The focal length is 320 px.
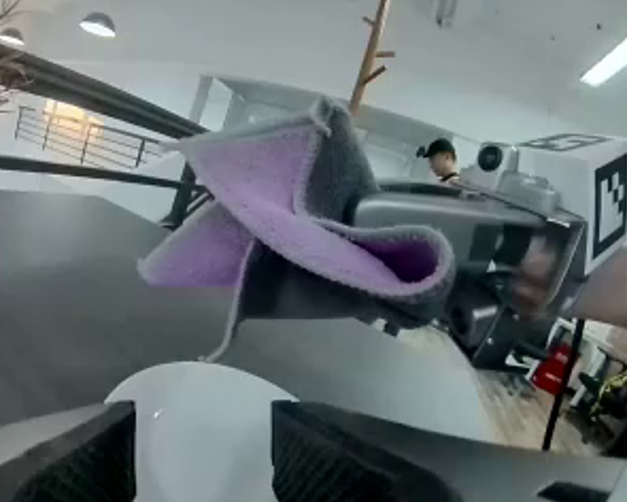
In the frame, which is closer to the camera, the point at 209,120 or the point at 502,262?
the point at 502,262

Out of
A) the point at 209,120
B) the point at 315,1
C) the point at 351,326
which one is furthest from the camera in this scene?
the point at 209,120

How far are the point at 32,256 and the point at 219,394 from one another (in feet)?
0.86

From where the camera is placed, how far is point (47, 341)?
168 millimetres

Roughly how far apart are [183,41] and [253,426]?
538.8 centimetres

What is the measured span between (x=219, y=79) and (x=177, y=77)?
2.209ft

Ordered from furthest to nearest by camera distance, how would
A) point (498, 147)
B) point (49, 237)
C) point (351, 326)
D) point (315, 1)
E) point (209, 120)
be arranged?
point (209, 120), point (315, 1), point (351, 326), point (49, 237), point (498, 147)

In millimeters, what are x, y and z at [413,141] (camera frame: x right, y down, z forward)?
(1426, -1486, 4508)

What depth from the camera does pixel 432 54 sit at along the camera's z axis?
11.961 ft

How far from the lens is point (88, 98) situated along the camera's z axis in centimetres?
59.2

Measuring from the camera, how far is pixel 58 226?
364 millimetres

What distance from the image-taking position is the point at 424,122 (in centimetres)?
383.7

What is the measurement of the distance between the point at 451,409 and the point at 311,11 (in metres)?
4.70

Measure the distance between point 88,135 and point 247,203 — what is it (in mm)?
6328

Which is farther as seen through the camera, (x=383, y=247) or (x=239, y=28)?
(x=239, y=28)

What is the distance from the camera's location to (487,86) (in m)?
3.63

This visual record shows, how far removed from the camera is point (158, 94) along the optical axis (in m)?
4.43

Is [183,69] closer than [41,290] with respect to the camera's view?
No

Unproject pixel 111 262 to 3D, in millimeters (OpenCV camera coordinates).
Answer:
(-243, 15, 340)

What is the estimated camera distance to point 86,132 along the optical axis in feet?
15.12

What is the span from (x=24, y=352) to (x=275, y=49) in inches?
184.53

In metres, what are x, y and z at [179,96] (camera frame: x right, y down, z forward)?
(-1.953, -2.441, 4.395)

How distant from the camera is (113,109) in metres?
0.68
